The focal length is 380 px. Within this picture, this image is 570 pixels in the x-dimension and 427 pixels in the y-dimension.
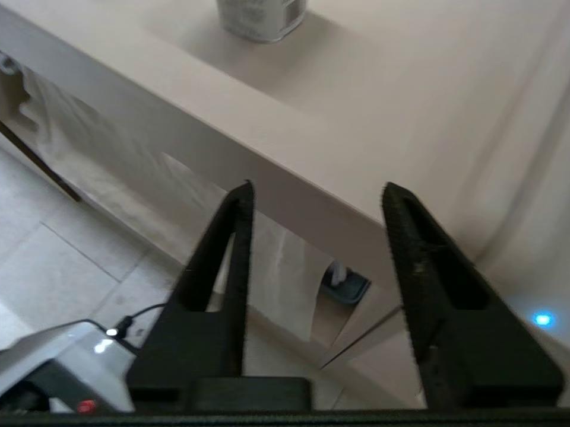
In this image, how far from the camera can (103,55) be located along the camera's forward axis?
21.6 centimetres

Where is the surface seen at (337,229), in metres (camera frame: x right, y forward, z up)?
(0.027, 0.200, -0.008)

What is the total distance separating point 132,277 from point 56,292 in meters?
0.218

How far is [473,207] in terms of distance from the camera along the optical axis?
147mm

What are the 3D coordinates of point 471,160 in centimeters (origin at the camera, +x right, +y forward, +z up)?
(8.9, 18.3, 2.5)

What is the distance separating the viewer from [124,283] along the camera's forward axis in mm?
1090

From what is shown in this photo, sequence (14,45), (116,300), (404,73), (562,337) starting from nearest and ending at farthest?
(562,337) → (404,73) → (14,45) → (116,300)

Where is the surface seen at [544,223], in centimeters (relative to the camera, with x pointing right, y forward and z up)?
(10.5, 15.3, -0.4)

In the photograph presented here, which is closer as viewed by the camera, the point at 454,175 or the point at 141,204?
the point at 454,175

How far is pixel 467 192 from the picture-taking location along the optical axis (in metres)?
0.178

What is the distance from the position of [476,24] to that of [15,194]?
137.5cm

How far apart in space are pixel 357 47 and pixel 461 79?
0.059 m

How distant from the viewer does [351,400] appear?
3.081 feet

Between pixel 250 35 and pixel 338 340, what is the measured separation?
0.431 m

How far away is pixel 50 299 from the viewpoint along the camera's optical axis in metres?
1.083

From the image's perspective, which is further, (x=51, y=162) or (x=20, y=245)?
(x=20, y=245)

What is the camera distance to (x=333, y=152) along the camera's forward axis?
7.35 inches

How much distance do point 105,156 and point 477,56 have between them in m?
0.698

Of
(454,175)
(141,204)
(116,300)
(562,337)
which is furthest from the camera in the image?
(116,300)

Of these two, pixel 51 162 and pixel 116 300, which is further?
pixel 116 300

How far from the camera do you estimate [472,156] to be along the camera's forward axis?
0.184 meters

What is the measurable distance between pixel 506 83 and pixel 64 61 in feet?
0.864

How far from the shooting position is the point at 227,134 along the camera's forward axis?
0.193m
